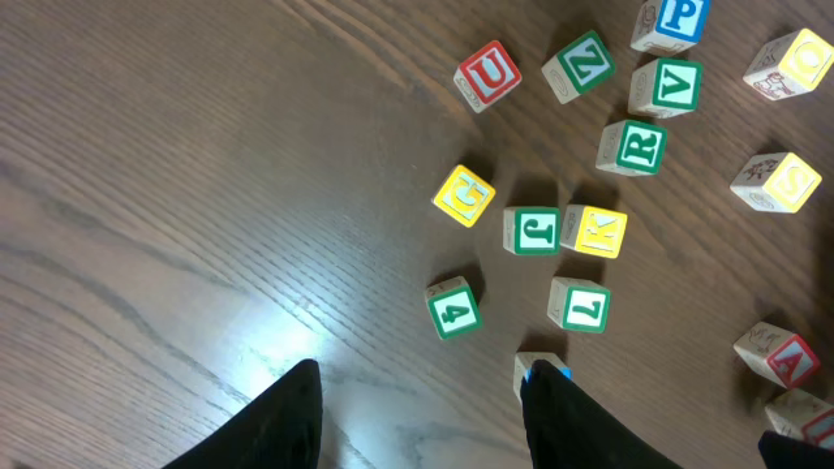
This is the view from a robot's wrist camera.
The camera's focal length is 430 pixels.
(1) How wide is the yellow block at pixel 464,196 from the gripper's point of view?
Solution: 0.030 m
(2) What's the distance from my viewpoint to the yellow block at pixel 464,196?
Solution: 0.268 m
